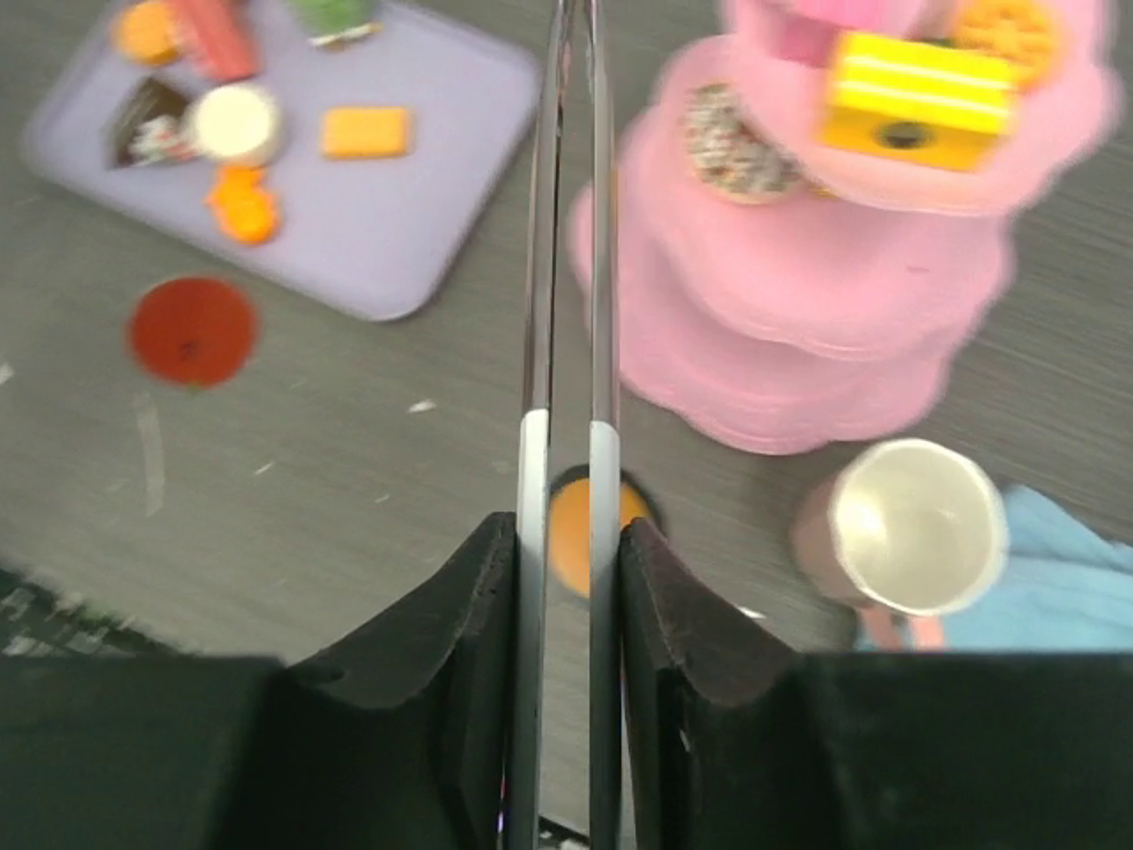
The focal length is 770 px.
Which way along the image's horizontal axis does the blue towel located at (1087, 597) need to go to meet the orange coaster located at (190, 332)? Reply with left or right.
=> Left
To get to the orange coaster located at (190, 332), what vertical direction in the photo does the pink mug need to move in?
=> Up
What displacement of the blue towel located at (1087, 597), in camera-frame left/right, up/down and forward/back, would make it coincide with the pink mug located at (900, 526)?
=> 9 centimetres left; 4 centimetres up; 3 centimetres forward
